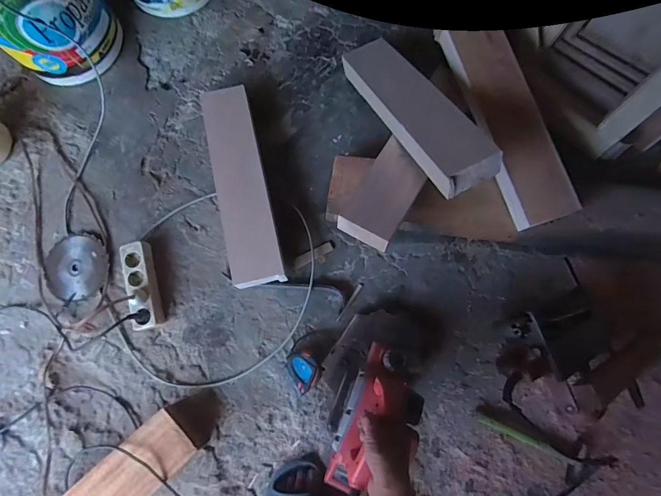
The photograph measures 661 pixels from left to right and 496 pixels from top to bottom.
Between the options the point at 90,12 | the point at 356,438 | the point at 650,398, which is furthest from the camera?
the point at 90,12

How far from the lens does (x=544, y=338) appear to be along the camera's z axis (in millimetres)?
650

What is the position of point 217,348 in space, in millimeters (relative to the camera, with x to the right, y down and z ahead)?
(-262, 232, 851)

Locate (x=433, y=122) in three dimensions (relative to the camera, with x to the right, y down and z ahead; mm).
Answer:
(211, -259, 759)

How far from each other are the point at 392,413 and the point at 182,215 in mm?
662

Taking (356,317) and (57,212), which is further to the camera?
(57,212)

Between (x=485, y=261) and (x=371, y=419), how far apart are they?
488 mm

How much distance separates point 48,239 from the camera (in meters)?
0.91

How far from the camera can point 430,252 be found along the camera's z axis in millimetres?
877

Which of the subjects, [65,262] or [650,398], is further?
[65,262]

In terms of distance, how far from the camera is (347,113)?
0.95 metres

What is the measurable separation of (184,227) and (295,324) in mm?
362

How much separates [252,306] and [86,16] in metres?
0.79

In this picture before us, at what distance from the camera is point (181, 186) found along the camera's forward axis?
933 mm

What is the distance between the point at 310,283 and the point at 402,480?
455 mm

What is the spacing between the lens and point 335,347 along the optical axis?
2.672 feet

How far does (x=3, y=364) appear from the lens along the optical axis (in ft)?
2.84

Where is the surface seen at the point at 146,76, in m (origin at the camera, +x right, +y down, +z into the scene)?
(-0.497, -0.462, 0.996)

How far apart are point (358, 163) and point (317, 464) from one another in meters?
0.67

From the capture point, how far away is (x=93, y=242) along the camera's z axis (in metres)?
0.89

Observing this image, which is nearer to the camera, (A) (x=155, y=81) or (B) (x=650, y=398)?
(B) (x=650, y=398)

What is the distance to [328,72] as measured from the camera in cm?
97.5

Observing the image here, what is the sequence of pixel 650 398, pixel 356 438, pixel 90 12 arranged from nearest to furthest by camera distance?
pixel 356 438 < pixel 650 398 < pixel 90 12
